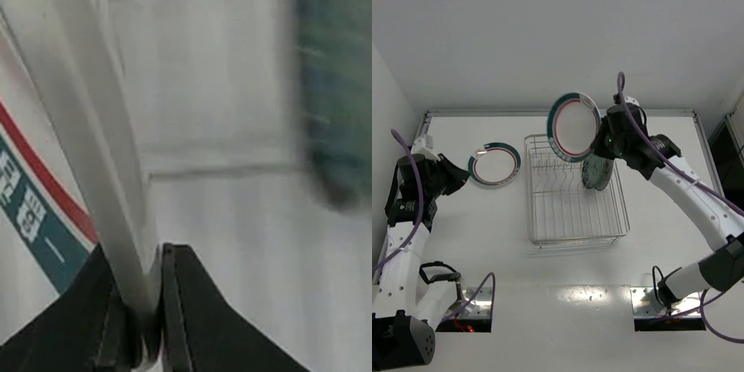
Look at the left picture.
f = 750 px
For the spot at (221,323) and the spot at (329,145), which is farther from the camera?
spot at (329,145)
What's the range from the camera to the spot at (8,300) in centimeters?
47.7
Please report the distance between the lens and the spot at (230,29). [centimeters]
42.5
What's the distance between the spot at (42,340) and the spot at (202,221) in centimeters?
34.3
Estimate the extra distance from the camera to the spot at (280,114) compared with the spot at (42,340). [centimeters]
32.5
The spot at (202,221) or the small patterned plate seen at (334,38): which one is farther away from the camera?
spot at (202,221)
